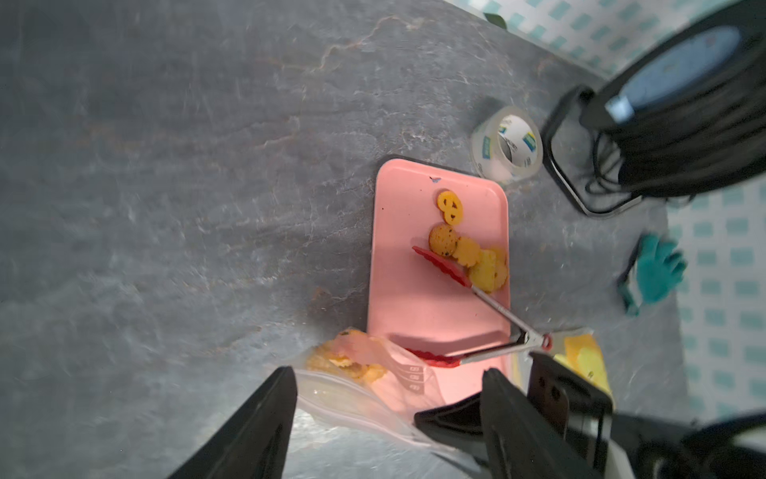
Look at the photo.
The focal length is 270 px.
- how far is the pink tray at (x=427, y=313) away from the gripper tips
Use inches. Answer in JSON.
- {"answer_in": 10.7}
